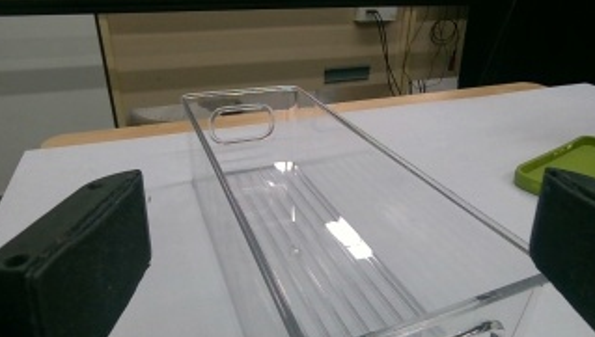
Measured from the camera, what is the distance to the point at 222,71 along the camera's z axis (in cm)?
149.6

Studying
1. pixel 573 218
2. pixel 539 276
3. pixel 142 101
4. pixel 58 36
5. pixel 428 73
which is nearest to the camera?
pixel 573 218

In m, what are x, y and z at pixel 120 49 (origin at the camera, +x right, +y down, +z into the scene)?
(-0.588, -0.396, 1.327)

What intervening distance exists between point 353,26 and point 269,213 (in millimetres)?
1453

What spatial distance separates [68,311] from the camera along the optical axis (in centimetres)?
6.3

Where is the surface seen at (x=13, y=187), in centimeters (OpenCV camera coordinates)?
(-23.5, 1.5, 33.2)

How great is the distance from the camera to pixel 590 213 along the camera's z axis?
0.248 ft

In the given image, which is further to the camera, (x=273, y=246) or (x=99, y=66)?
(x=99, y=66)

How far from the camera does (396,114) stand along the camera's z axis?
510 mm

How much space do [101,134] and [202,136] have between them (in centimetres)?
30.2

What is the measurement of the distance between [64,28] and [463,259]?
4.509 ft

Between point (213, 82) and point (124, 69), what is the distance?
311 mm

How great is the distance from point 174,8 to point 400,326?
1.102m

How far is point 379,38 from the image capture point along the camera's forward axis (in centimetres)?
167.2

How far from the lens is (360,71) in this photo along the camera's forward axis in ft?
5.623

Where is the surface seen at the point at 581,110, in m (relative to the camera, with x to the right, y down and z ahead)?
(0.379, -0.077, 0.538)

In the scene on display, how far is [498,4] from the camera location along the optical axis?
4.605 ft

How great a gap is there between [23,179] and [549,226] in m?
0.386

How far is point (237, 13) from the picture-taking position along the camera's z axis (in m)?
1.420

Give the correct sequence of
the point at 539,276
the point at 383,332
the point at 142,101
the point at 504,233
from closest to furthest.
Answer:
the point at 383,332 < the point at 539,276 < the point at 504,233 < the point at 142,101

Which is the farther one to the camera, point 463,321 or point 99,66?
point 99,66

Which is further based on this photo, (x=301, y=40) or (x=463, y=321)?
(x=301, y=40)

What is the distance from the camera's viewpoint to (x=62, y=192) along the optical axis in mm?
326
